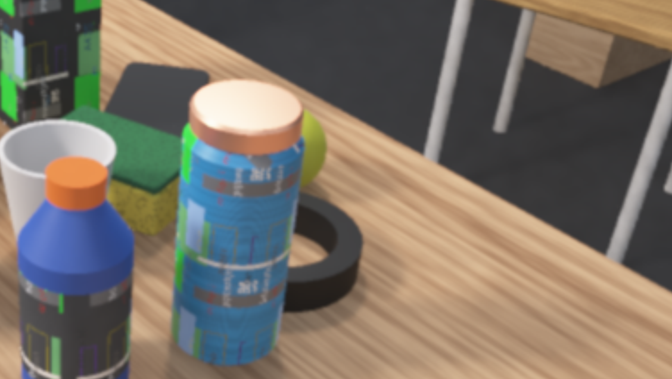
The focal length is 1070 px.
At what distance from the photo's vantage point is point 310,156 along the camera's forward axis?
0.75 metres

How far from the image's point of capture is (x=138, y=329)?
620mm

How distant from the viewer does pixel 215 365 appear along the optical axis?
603 mm

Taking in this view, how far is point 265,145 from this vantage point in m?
0.53

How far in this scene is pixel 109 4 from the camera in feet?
3.40

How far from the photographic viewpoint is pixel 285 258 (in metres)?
0.58

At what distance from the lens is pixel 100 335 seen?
0.53 m

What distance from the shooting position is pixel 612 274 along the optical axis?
74.2 cm
